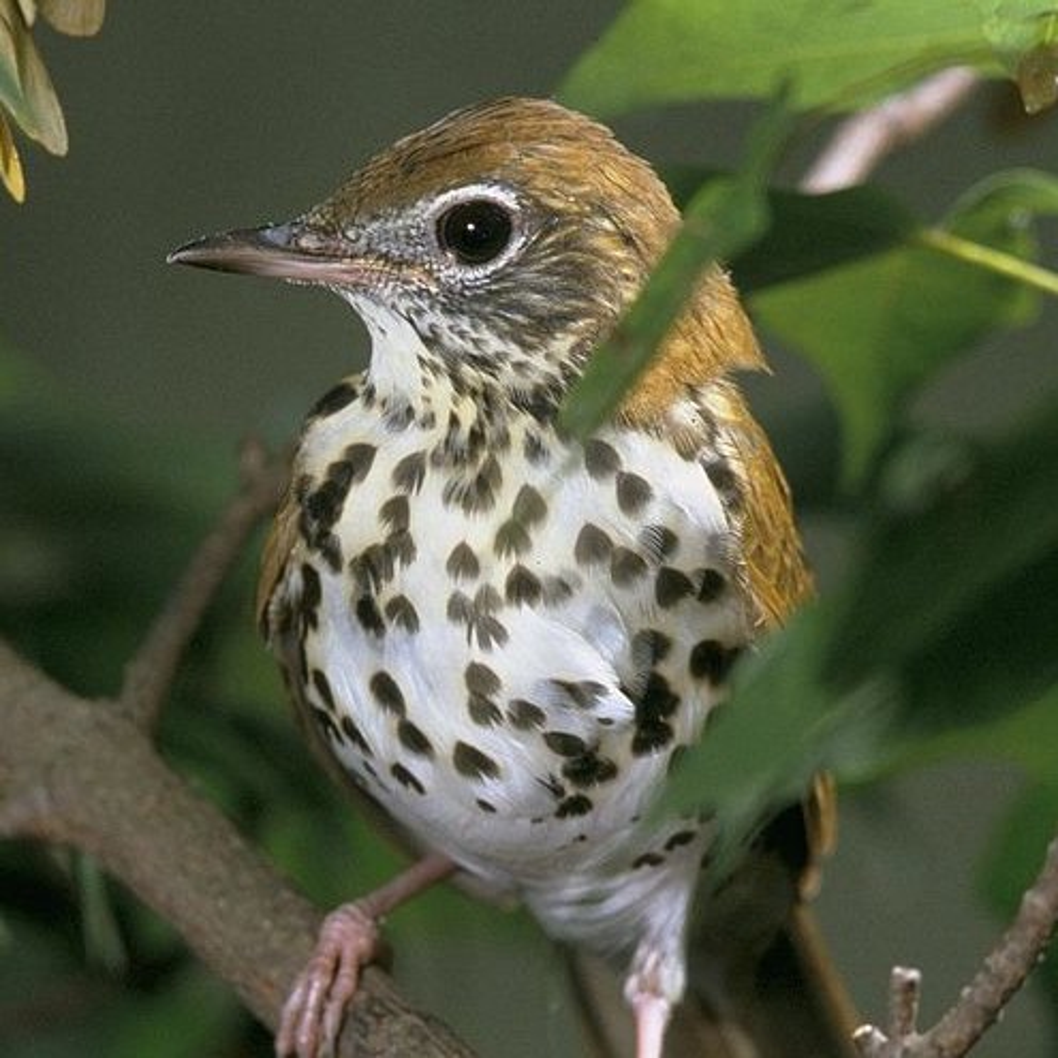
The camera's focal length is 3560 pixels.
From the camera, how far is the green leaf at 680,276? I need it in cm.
32.2 cm
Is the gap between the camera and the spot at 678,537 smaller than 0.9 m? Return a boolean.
True
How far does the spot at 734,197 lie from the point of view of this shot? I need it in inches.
12.8 in
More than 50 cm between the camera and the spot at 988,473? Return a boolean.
False
